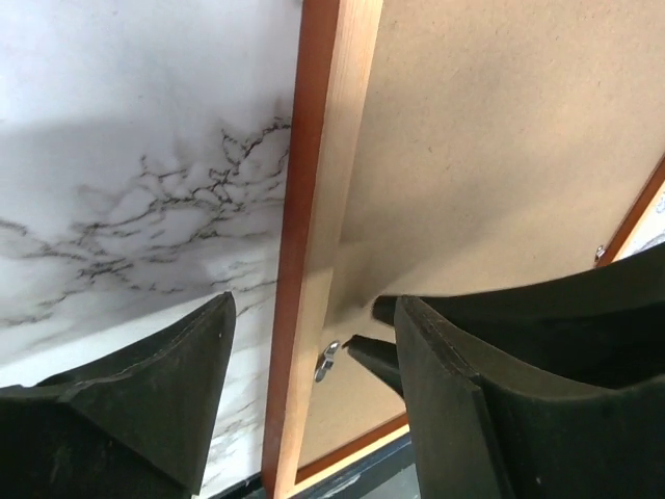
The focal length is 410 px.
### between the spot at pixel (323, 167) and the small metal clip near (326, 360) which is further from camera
The small metal clip near (326, 360)

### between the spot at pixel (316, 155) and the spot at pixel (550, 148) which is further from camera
The spot at pixel (550, 148)

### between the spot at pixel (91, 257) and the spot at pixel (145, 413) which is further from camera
The spot at pixel (91, 257)

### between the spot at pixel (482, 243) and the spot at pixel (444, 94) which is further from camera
The spot at pixel (482, 243)

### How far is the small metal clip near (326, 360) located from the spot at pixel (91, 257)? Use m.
0.120 metres

